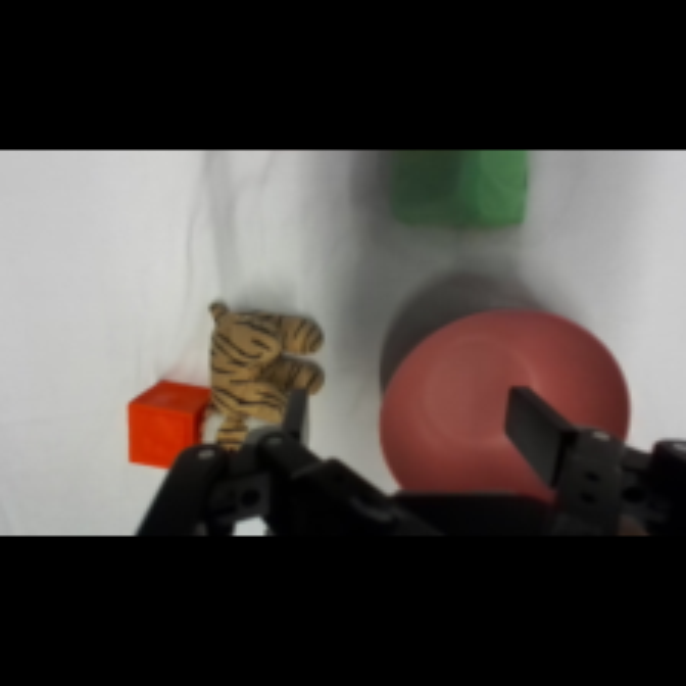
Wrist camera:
Q1. Could you tell me how far apart the point at 531,399 and the point at 215,246 really are?
A1. 0.274m

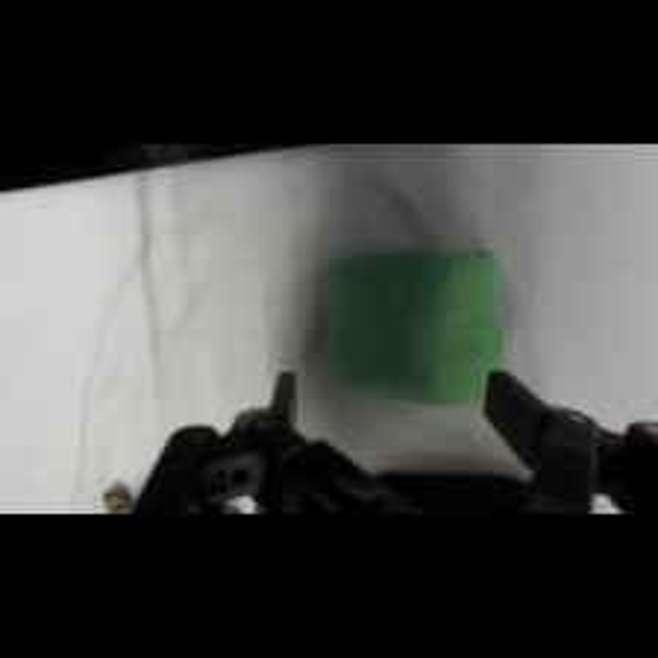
Q2. Could you tell me how far apart the point at 403,362 and the point at 348,283 really are?
A2. 0.052m

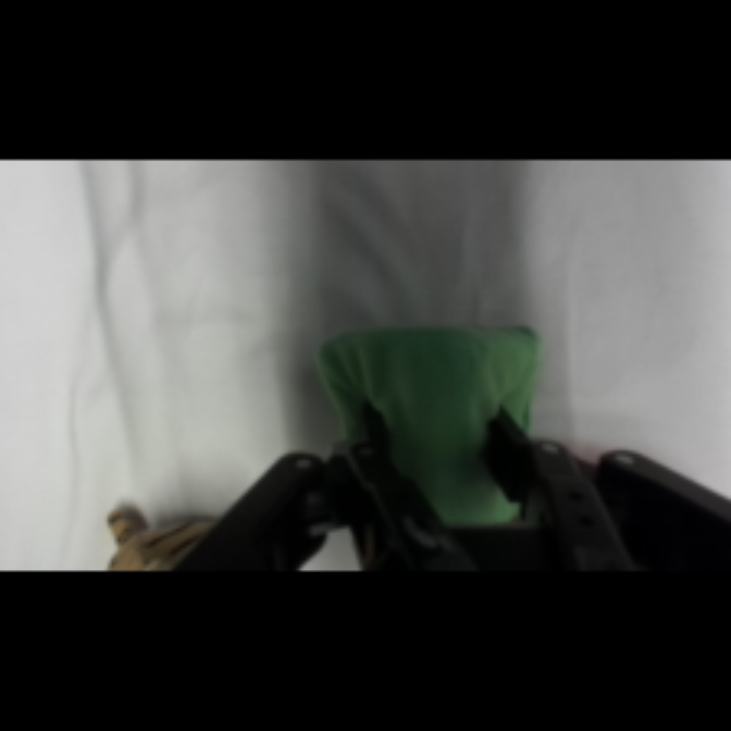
Q3. Could you tell me how far apart the point at 226,327 and the point at 70,504 really are?
A3. 0.131m

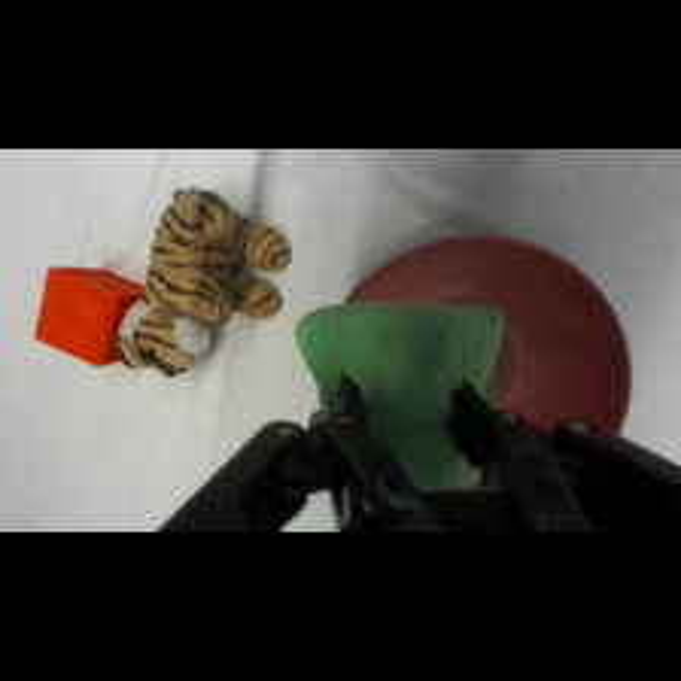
Q4. Could you tell me how far apart the point at 351,269 and the point at 74,329 really are?
A4. 0.206m

